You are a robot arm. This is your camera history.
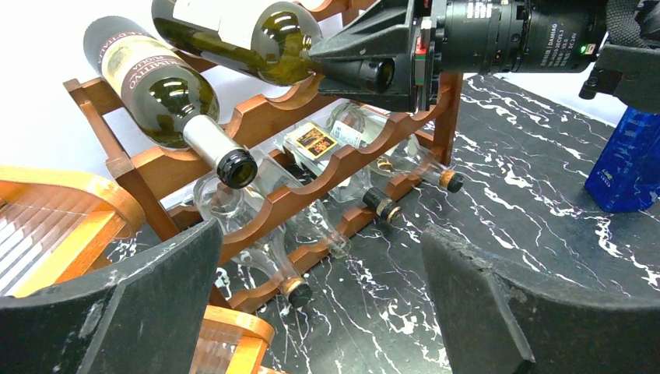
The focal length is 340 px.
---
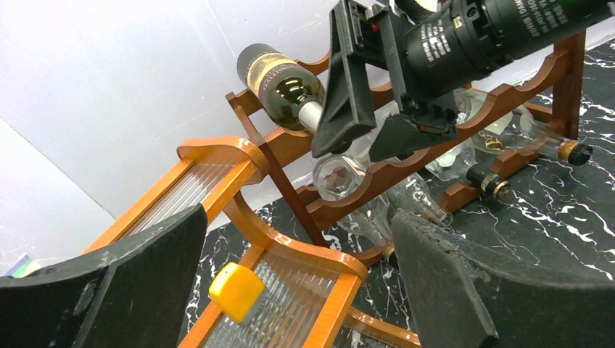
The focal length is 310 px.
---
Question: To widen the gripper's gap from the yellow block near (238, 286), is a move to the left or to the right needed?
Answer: right

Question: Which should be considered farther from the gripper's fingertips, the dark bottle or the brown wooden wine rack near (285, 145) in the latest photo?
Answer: the dark bottle

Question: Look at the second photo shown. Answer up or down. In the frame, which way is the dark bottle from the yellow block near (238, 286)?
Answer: up

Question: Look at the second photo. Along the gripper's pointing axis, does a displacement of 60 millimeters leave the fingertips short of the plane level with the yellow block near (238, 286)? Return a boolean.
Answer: false

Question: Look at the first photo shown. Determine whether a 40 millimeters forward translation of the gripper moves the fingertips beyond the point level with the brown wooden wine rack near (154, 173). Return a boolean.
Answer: false

